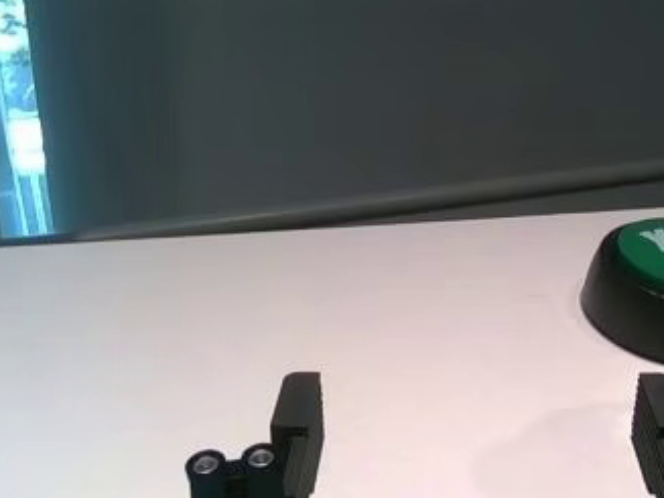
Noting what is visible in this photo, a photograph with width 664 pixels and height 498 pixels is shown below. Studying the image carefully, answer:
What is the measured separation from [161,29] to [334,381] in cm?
56.8

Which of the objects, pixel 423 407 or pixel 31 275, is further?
pixel 31 275

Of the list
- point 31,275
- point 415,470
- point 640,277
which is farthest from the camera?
point 31,275

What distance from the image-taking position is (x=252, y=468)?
14.5 cm

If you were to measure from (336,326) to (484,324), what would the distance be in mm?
65

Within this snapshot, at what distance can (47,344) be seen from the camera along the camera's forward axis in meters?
0.347

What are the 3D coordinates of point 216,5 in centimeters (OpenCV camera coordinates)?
(-11.3, -24.1, 79.0)

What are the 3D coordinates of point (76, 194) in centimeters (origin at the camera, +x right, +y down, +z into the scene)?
(-26.2, -5.9, 86.3)

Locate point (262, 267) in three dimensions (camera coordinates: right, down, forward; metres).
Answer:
(-0.032, 0.008, 0.399)

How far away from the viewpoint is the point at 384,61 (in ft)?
2.763

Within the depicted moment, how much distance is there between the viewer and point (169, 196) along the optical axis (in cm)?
87.9

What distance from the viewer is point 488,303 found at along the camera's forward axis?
0.367m

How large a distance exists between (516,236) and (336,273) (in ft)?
0.339

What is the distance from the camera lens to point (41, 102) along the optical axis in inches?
31.90

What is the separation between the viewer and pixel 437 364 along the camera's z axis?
0.328 metres

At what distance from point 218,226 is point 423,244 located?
1.203 feet

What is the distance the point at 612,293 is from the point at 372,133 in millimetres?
571

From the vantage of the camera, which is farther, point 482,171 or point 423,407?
point 482,171

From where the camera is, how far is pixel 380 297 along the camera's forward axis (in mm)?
374

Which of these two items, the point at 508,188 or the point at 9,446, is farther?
the point at 508,188

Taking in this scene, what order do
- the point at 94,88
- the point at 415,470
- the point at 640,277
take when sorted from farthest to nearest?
the point at 94,88 > the point at 640,277 > the point at 415,470

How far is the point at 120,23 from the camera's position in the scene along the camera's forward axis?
784 mm

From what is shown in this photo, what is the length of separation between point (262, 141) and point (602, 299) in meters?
0.578
